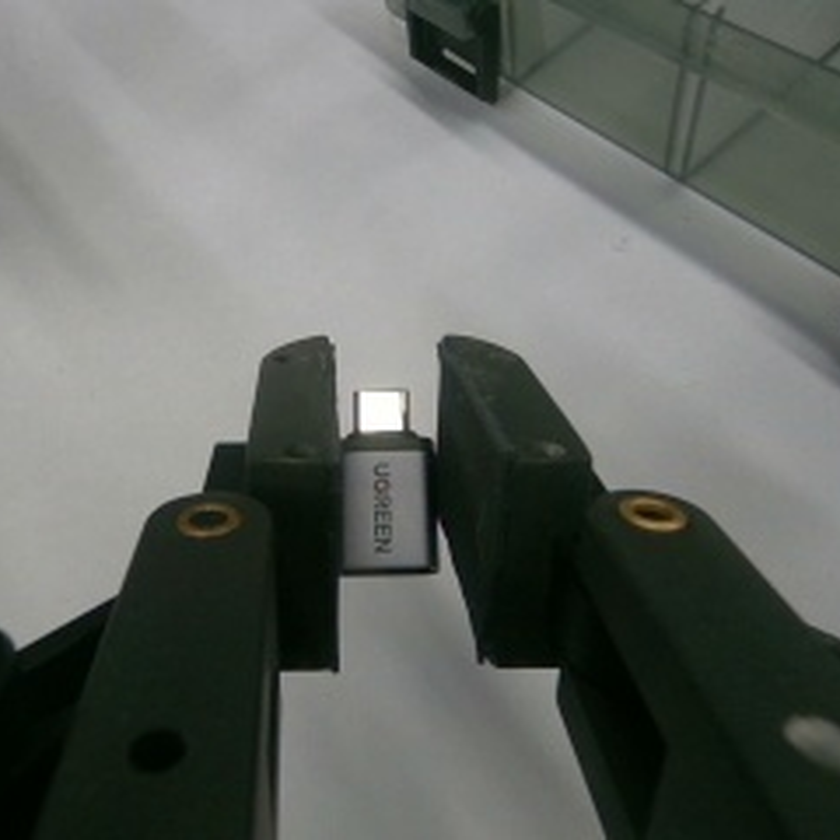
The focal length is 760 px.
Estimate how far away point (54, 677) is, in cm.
6.6
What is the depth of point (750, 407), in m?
0.135
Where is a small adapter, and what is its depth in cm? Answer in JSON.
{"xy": [386, 453], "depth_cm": 9.1}
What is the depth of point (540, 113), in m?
0.177
